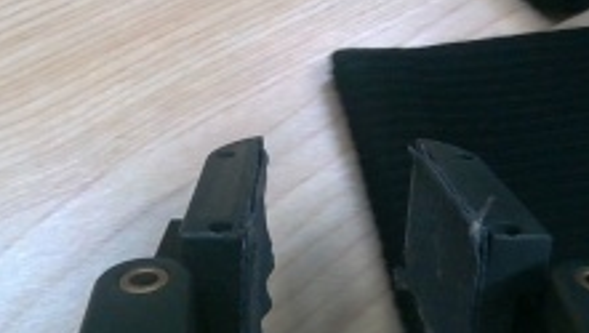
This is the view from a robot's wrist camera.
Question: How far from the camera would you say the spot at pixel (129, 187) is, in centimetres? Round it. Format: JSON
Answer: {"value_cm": 13}

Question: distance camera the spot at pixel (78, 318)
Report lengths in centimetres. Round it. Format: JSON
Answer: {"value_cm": 11}

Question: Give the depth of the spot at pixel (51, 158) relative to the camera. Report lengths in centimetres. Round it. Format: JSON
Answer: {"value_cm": 13}

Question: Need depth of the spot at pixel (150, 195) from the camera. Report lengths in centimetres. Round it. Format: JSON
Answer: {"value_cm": 13}

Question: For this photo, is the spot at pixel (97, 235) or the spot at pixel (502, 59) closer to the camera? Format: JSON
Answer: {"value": "spot at pixel (97, 235)"}

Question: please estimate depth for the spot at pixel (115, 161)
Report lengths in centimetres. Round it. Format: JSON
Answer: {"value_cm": 13}

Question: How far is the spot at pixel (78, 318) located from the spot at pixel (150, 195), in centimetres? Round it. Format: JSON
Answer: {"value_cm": 3}

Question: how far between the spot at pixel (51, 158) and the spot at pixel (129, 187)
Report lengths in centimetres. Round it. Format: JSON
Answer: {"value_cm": 2}

